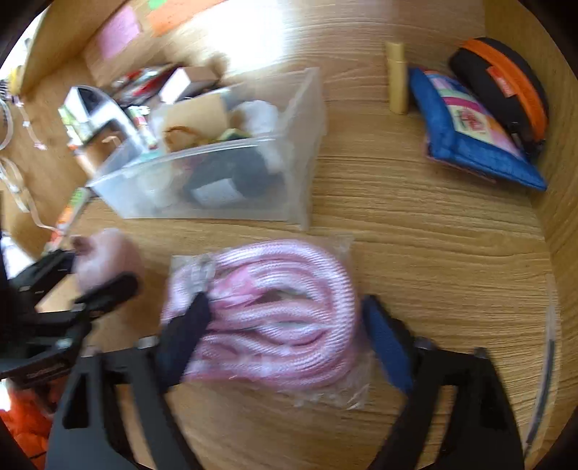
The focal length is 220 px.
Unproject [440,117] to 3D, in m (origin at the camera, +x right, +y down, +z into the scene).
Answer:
(0.122, -0.096, 0.123)

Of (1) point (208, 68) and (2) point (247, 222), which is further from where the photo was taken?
(1) point (208, 68)

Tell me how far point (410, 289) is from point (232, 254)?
11.0cm

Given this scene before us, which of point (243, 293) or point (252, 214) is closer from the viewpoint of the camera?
point (243, 293)

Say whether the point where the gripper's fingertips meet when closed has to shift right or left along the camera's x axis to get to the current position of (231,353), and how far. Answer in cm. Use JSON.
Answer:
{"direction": "left", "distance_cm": 2.9}

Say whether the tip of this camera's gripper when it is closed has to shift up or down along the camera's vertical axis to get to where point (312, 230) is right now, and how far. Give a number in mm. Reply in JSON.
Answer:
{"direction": "up", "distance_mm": 44}

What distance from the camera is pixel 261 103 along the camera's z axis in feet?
0.611

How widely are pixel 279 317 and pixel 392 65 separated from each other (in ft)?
0.958

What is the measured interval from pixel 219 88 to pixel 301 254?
36.2cm

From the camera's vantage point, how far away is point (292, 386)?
92 millimetres

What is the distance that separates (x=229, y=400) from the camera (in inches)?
4.03

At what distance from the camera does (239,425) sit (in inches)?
3.62

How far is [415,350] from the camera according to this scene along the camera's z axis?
64 millimetres

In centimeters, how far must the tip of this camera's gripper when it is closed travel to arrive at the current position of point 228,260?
4.3

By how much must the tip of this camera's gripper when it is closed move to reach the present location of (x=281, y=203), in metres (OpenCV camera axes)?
(-0.004, -0.060, 0.015)

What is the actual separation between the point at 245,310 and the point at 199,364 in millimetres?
42

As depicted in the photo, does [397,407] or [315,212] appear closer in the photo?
[397,407]

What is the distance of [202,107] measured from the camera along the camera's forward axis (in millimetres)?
155

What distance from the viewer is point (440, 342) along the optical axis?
9.4 cm

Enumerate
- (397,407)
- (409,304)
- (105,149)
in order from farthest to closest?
(105,149), (409,304), (397,407)

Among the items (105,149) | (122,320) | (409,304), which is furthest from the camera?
(105,149)

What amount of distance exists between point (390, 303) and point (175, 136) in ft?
0.645

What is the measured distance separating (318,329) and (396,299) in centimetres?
5.4

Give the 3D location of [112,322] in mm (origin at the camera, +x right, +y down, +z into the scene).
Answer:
(-162, 77, 152)

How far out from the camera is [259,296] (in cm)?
11.7

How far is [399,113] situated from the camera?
0.771 ft

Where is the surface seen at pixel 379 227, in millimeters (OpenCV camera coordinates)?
(66, -9, 148)
